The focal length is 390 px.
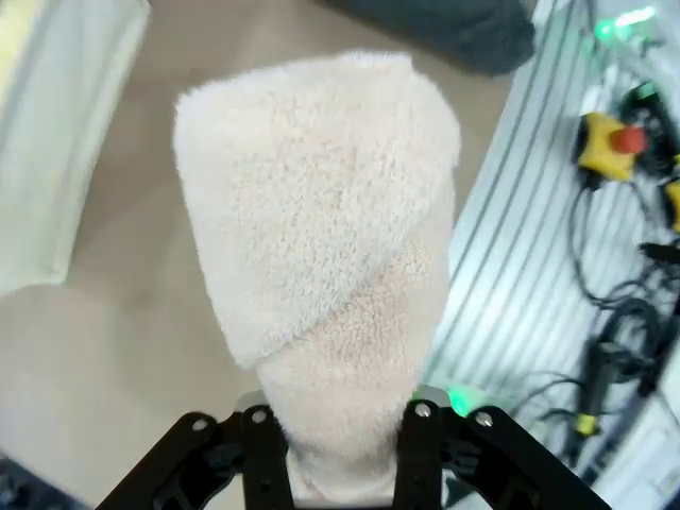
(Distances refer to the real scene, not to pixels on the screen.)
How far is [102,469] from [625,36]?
96.8cm

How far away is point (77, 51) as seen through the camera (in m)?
0.194

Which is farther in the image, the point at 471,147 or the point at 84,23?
the point at 471,147

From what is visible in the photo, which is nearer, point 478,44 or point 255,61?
point 478,44

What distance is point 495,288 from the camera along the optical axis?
19.58 inches

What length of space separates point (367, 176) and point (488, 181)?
453 mm

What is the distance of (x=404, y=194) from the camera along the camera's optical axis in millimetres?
78

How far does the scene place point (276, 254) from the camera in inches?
3.20

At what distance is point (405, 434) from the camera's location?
0.317ft

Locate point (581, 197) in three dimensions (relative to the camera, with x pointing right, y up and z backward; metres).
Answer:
(0.354, 0.094, -0.482)

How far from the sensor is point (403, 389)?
0.322 feet

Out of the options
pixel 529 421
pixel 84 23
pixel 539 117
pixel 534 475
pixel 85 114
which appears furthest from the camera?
pixel 529 421

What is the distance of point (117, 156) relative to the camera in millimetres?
295

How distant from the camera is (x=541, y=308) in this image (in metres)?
0.505

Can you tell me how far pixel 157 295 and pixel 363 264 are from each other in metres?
0.295

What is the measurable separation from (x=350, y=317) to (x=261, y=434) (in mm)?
42

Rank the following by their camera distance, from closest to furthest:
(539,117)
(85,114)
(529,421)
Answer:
(85,114) < (539,117) < (529,421)

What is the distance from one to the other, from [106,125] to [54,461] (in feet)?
1.371

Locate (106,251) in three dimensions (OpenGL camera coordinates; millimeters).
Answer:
(-214, 9, -310)

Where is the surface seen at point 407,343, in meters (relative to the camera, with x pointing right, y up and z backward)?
(0.017, -0.020, -0.093)

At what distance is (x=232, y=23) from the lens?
11.09 inches

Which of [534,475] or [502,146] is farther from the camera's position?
[502,146]

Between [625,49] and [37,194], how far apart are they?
0.771m
